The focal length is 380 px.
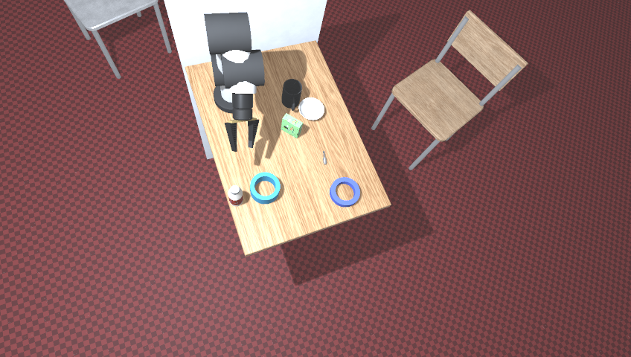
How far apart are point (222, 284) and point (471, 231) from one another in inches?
62.96

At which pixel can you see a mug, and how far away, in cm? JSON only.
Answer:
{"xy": [293, 89], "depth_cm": 154.3}

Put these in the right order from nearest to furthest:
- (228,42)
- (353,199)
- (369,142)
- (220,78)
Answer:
(228,42) → (220,78) → (353,199) → (369,142)

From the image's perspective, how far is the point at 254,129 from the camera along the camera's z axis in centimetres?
124.4

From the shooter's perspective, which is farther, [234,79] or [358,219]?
[358,219]

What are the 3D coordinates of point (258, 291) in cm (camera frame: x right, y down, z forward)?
(-32.2, 63.7, 213.2)

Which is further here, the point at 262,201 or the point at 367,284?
the point at 367,284

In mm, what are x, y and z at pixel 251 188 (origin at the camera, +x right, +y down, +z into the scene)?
(-229, 36, 1342)

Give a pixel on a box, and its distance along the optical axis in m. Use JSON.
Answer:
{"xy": [292, 126], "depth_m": 1.433}

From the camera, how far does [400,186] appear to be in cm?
251.3

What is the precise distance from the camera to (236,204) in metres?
1.342

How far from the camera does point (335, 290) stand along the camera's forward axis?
2.198 m

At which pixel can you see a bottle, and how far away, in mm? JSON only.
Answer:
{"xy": [235, 195], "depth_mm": 1276}

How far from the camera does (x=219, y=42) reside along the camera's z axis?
1.043m

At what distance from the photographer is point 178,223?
2202mm

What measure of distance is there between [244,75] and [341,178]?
1.771 feet

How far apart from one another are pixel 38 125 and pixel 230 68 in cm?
186.5

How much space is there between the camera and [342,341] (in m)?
2.102

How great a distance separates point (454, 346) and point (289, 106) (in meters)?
1.686

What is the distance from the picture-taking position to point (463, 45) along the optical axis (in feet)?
7.032
